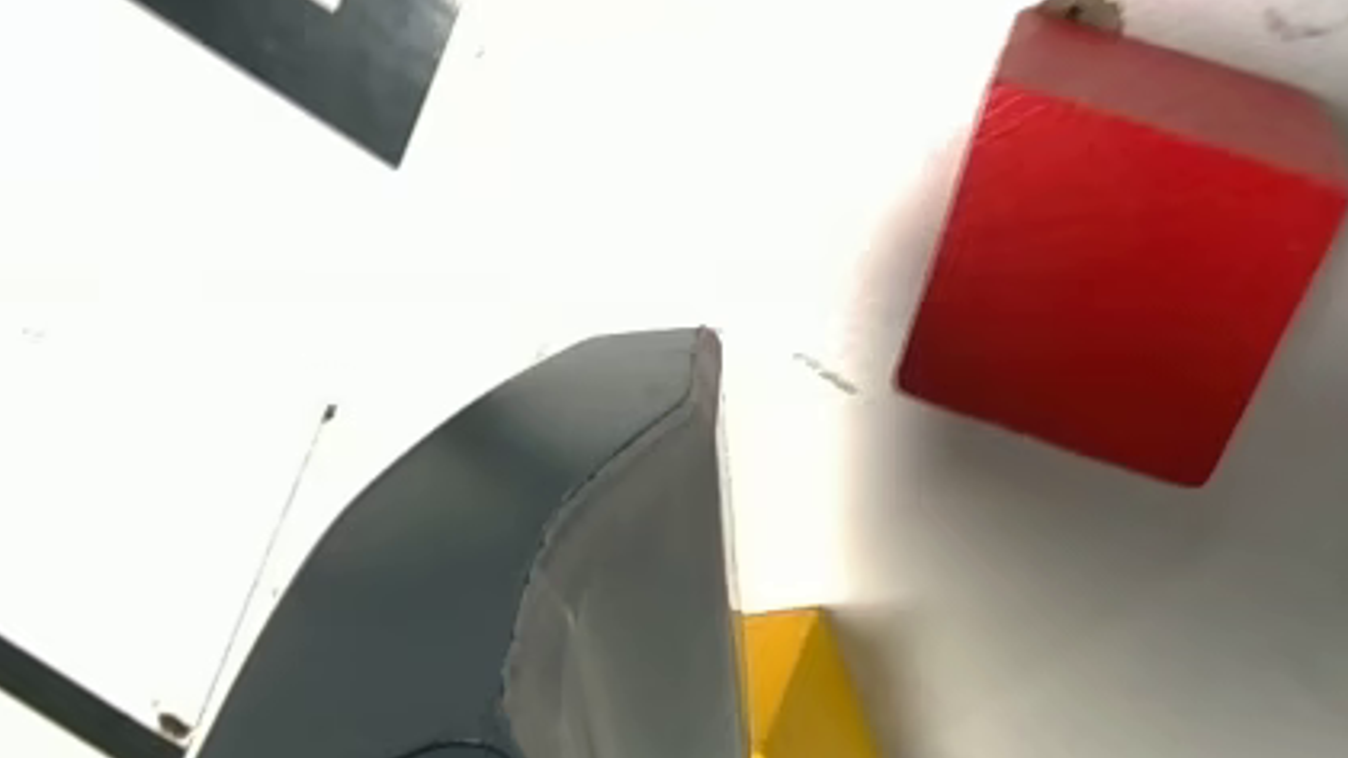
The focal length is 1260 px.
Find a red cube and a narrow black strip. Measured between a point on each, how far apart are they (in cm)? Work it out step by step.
Red cube: pixel (1147, 207), depth ~ 13.3 cm
Narrow black strip: pixel (85, 705), depth ~ 30.4 cm
Offset in the image plane ~ 21.7 cm
Depth offset = 30.4 - 13.3 = 17.1 cm
Distance = sqrt(offset in the image plane**2 + depth offset**2) = sqrt(21.7**2 + 17.1**2) = 27.6 cm
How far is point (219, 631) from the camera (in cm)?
27.5
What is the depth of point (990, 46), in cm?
16.9
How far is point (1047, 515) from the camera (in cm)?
20.2
